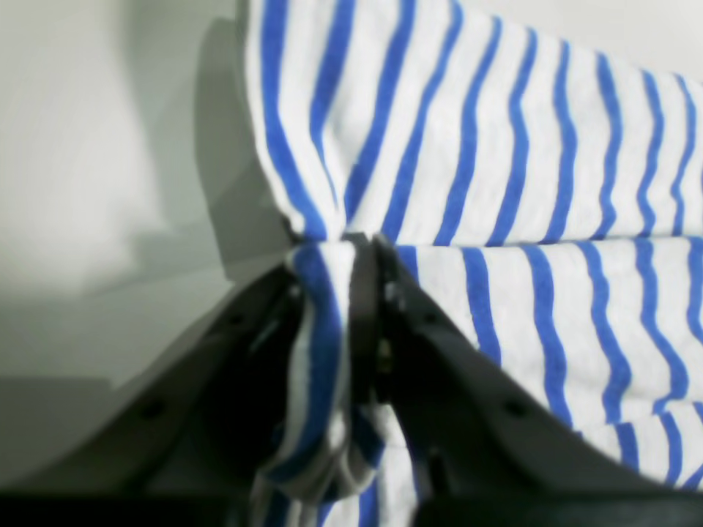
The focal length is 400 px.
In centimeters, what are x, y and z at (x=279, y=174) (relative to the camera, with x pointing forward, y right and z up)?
(11.1, -2.0, 2.5)

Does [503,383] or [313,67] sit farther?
[313,67]

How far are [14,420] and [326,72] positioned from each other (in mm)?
128

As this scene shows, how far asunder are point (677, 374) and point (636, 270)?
0.045 metres

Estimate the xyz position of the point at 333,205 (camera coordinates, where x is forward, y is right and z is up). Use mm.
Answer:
(114, -5, 17)

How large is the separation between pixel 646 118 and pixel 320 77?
0.138 meters

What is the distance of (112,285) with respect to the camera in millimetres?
107

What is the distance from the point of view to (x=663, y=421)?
15.9 centimetres

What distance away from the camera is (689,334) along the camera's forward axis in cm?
16.1

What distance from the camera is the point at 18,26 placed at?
0.332 ft

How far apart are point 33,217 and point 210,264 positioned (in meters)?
0.047

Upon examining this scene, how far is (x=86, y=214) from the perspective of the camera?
0.344ft

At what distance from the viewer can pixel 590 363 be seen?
5.75 inches

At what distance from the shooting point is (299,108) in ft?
0.364

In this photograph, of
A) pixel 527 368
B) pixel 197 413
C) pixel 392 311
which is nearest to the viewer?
pixel 197 413

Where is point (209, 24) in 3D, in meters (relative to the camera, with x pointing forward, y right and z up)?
(0.116, -0.042, 0.070)

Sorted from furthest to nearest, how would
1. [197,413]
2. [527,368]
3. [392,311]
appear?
1. [527,368]
2. [392,311]
3. [197,413]

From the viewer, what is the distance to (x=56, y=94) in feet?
0.339

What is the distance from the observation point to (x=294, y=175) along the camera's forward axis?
110mm

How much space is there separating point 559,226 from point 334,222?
8.6cm

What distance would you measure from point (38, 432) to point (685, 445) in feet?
0.737

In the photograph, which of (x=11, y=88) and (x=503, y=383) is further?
(x=11, y=88)

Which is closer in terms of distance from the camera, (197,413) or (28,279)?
(197,413)
